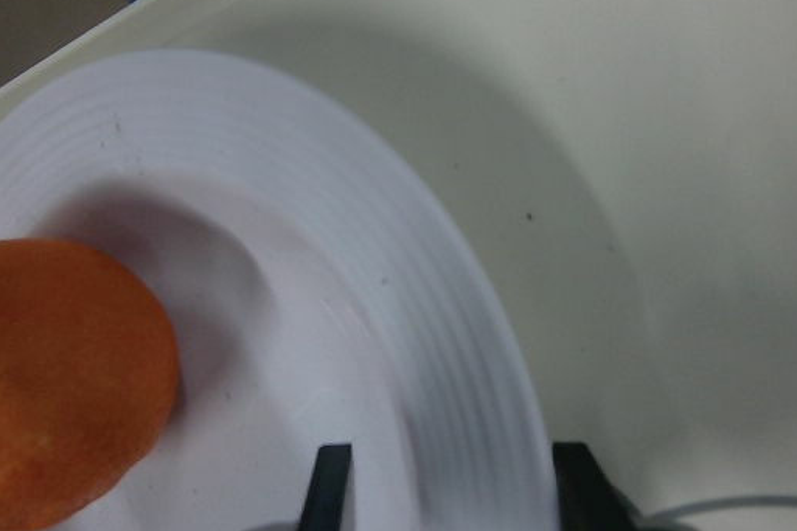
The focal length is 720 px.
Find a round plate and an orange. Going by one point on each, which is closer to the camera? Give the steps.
Round plate: at (337, 314), depth ≈ 17.9 cm
Orange: at (38, 348), depth ≈ 15.7 cm
Depths: 15.7 < 17.9
Closer: orange
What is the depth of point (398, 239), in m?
0.149
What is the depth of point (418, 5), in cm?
17.7
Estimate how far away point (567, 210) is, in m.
0.158
